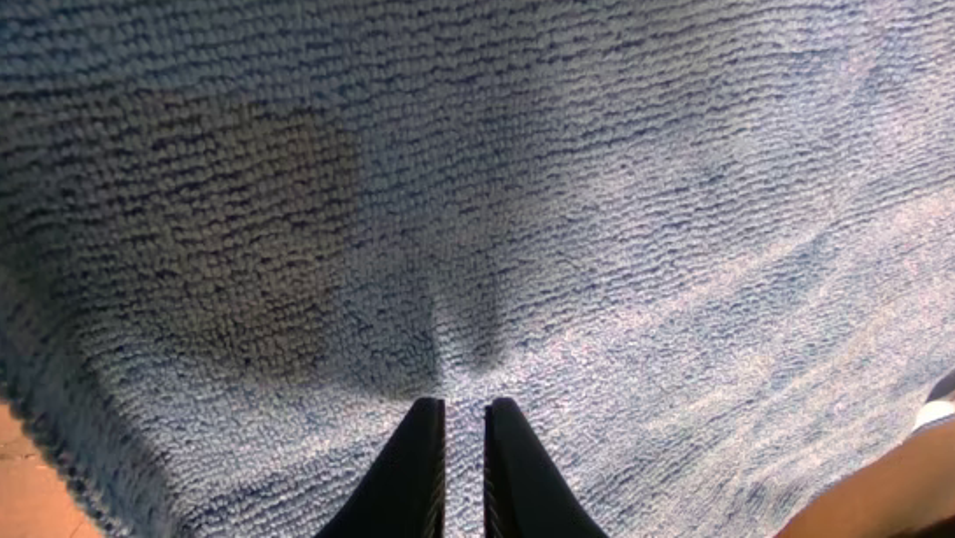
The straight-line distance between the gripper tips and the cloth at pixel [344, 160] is 2in.
